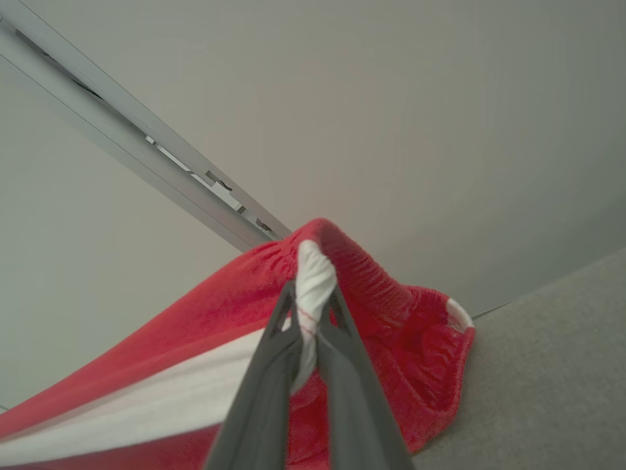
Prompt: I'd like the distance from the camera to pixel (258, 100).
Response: 12.7in

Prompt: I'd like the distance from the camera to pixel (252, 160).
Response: 14.0in

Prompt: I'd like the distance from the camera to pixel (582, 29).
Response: 10.2in

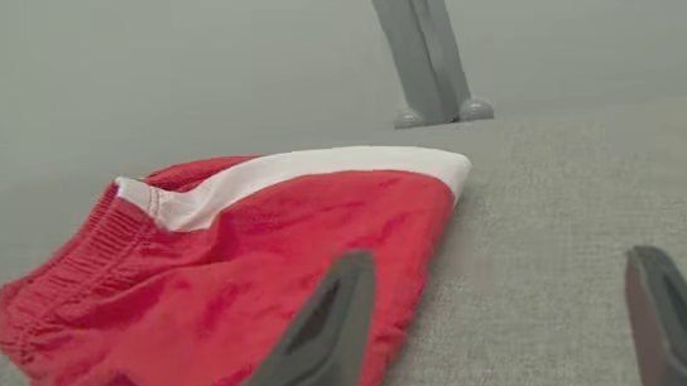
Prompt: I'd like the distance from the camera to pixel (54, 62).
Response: 32.9in

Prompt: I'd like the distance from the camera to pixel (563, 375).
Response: 6.9in

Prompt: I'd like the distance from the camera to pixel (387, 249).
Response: 9.4in

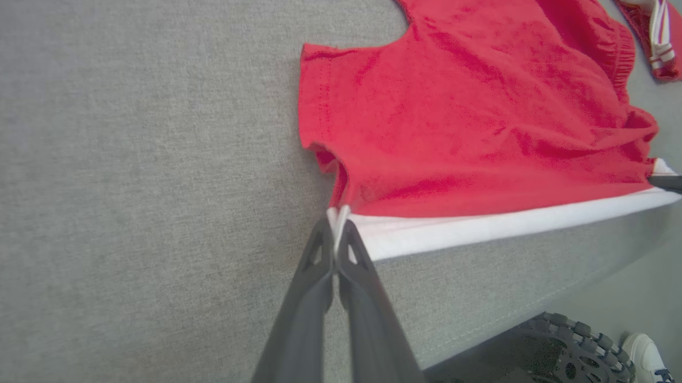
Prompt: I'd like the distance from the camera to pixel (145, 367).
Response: 4.4in

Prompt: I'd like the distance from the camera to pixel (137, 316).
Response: 4.5in

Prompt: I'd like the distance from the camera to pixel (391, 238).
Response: 5.3in

